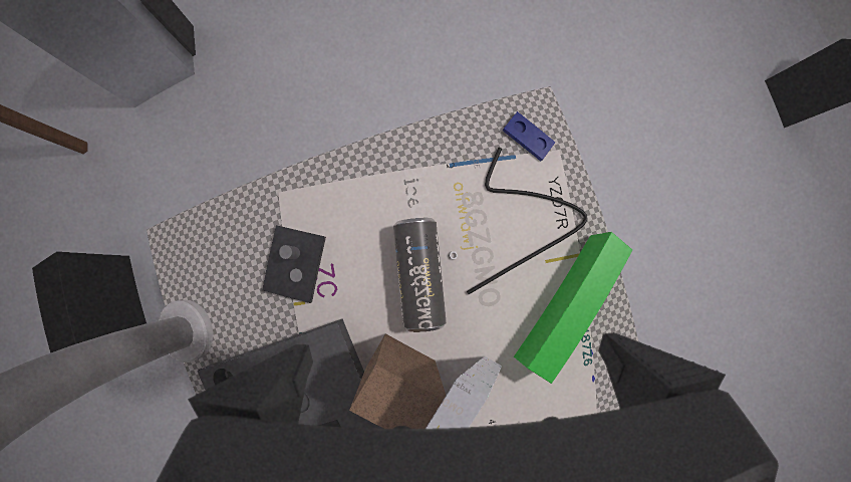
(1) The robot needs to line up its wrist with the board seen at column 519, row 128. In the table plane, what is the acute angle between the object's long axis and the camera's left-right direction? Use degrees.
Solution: 38
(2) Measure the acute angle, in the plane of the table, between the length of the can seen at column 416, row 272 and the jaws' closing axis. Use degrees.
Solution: 86
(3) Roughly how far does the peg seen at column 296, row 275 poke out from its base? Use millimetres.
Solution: 7
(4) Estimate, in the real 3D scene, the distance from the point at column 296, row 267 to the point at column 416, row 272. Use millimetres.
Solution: 161
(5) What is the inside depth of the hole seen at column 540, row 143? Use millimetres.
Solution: 5
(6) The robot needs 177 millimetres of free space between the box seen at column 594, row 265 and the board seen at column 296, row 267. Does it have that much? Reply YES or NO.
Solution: YES.
